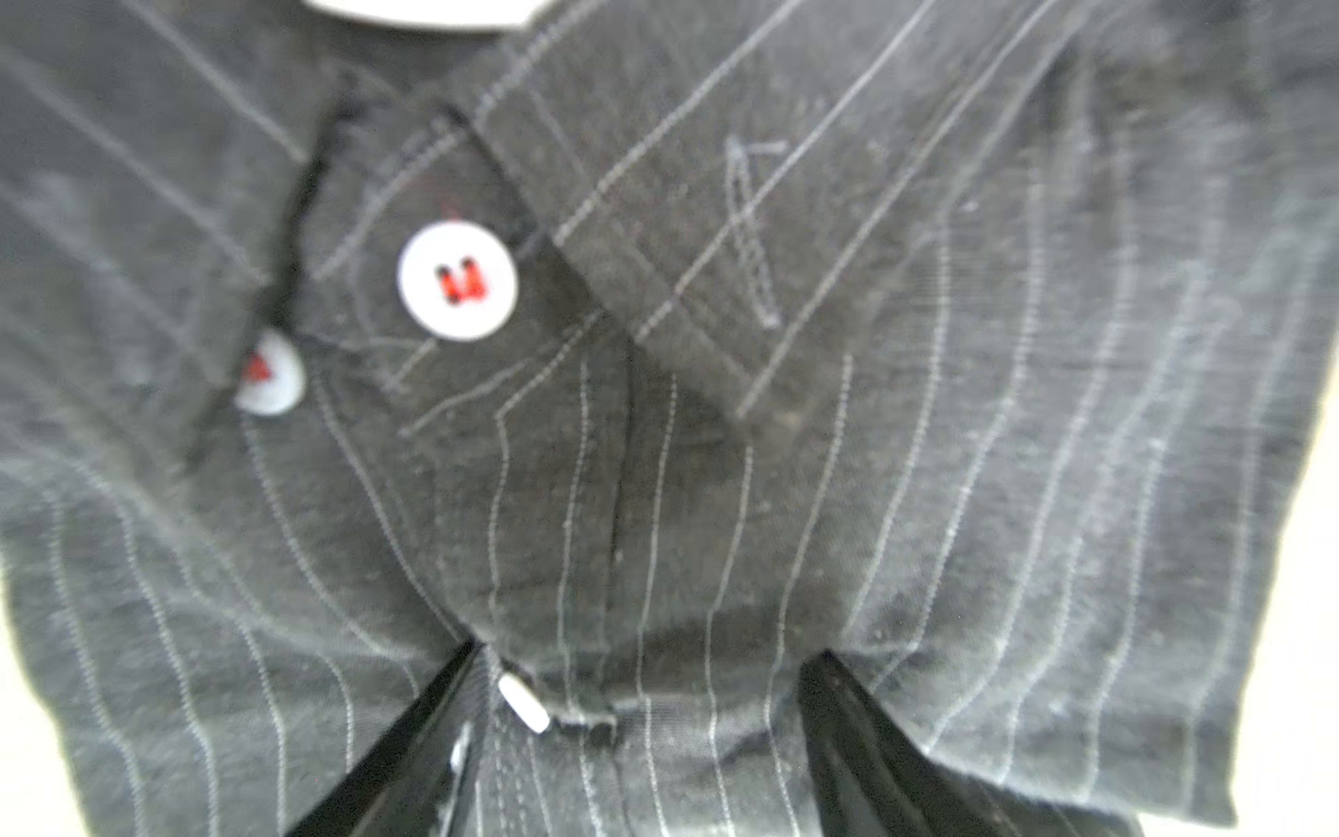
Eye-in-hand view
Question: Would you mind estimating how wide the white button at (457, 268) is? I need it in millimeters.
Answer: 17 millimeters

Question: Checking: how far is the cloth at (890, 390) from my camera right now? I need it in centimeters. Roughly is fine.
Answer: 8 centimeters

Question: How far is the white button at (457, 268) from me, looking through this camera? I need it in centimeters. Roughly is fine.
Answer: 7 centimeters

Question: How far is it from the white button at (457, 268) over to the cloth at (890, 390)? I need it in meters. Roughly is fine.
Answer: 0.07 meters

